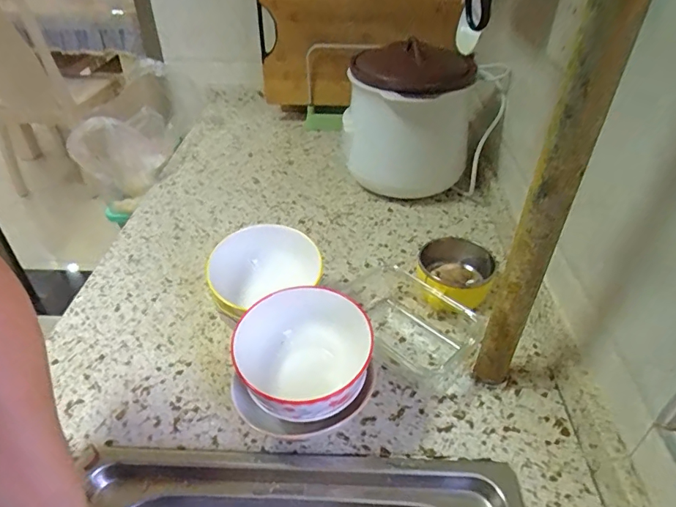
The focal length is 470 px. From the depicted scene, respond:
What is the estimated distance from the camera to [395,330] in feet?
1.87

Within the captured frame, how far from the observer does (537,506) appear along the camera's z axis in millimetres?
407

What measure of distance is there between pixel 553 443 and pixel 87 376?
488 millimetres

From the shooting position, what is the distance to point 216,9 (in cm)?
96.5

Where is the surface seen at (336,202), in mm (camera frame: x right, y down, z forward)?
(-2, -85, 785)

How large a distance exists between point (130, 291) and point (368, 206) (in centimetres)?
38.4

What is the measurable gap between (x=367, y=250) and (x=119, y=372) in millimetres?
359

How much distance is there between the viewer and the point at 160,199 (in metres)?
0.80

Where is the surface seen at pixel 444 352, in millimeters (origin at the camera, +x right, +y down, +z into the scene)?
(121, 112, 535)

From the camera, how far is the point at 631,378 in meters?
0.42

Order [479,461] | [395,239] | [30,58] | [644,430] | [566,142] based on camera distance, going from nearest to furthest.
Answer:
[566,142]
[644,430]
[479,461]
[395,239]
[30,58]

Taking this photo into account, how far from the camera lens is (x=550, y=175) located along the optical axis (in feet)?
1.13

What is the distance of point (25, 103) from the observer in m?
2.00

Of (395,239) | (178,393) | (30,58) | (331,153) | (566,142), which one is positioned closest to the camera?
(566,142)

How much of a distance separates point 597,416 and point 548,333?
0.364 ft

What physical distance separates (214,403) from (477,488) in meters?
0.27

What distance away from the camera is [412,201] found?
78.9 centimetres

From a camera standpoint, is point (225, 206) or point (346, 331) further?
point (225, 206)

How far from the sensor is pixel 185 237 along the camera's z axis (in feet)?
2.34

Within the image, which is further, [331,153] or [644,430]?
[331,153]

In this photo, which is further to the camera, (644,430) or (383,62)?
(383,62)

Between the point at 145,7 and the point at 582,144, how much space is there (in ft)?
3.36

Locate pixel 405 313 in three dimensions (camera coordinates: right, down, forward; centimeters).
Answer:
(8.4, 7.4, 58.4)
